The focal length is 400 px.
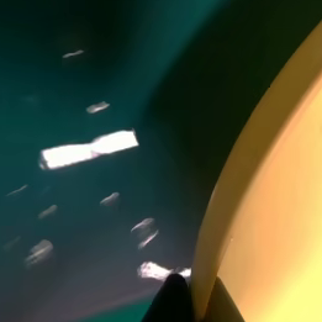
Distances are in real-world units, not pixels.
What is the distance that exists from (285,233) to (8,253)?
93mm

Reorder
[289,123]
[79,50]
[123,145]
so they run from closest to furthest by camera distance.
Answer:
[289,123] < [79,50] < [123,145]

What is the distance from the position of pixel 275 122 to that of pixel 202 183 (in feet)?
0.196

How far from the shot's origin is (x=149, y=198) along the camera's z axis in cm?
13.7

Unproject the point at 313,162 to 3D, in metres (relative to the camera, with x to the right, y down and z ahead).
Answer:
(0.035, 0.000, 0.090)

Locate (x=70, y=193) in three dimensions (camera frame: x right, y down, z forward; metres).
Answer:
(-0.028, 0.010, 0.129)

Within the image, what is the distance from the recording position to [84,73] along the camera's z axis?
0.106 metres

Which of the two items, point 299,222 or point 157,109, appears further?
point 157,109

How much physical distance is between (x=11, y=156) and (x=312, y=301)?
9.5 centimetres

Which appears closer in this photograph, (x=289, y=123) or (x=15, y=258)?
(x=289, y=123)

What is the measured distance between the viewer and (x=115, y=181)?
13.0 centimetres

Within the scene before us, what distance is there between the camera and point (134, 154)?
0.409ft

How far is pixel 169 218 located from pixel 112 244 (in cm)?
2.2

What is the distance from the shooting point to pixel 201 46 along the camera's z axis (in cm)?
10.8

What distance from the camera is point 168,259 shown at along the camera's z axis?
0.157 metres

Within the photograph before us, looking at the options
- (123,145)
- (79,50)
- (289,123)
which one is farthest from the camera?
(123,145)

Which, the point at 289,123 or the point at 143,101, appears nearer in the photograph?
the point at 289,123

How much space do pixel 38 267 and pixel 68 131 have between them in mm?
57

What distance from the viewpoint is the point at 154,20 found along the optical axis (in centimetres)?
10.1

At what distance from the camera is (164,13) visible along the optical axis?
100 millimetres

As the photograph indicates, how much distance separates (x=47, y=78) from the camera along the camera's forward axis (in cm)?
10.5

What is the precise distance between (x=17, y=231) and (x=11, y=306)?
3.9 centimetres

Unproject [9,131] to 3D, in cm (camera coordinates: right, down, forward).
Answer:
(-4.1, -0.8, 11.2)
